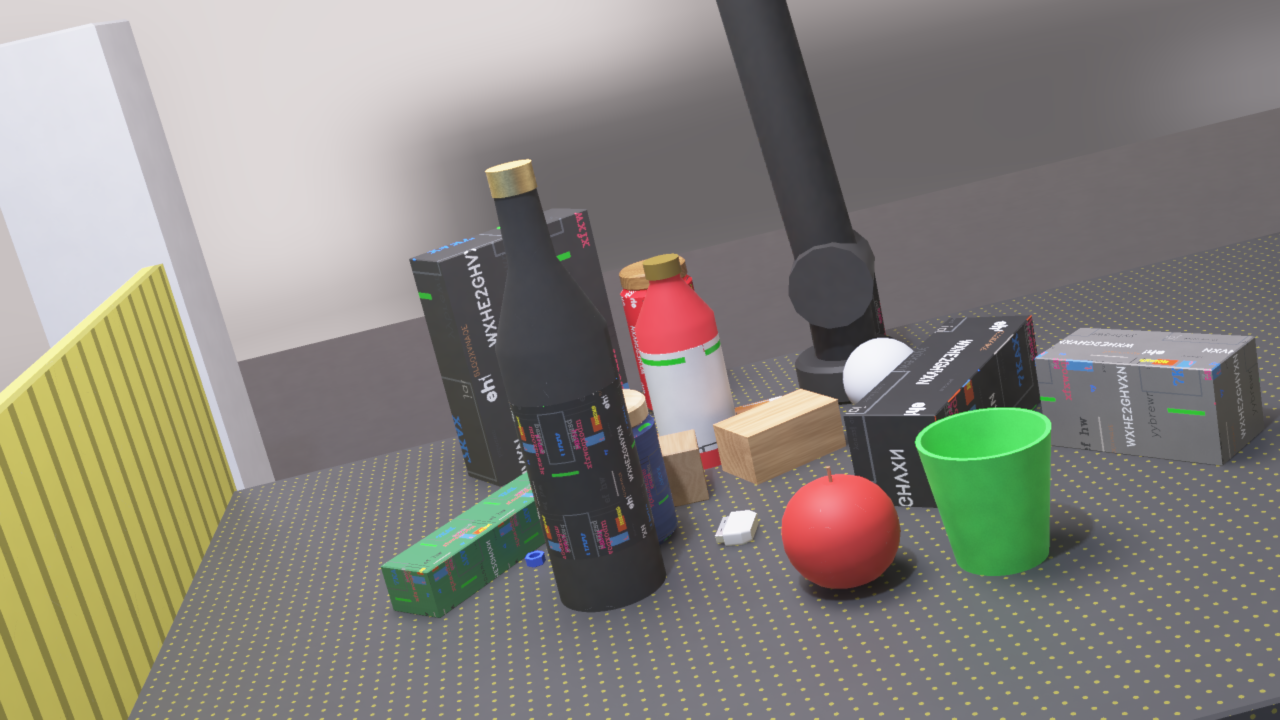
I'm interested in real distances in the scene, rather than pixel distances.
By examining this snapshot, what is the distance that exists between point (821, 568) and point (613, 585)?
149mm

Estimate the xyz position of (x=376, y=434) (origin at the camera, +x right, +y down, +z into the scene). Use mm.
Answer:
(-790, 223, 4263)

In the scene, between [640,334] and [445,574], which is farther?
[640,334]

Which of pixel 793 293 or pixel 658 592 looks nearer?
pixel 658 592

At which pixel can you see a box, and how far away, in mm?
(939, 391), 1011 mm

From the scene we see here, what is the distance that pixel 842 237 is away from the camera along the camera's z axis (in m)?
1.215

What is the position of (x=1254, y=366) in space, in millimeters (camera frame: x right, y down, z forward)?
(424, 4, 982)

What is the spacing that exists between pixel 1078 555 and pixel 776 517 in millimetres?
233

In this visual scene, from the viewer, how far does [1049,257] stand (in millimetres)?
4470

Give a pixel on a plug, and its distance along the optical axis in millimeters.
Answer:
(737, 528), 1011 millimeters

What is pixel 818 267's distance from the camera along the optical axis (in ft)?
3.957

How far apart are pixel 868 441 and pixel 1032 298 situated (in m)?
0.475

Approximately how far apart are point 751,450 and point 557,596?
0.663 ft

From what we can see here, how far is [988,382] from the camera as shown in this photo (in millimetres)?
1051

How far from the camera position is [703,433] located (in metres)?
1.155

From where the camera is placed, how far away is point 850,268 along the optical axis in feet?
3.943

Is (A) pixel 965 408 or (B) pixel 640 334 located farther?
(B) pixel 640 334

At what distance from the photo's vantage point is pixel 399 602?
3.365 feet

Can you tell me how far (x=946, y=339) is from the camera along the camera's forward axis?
1.118 metres
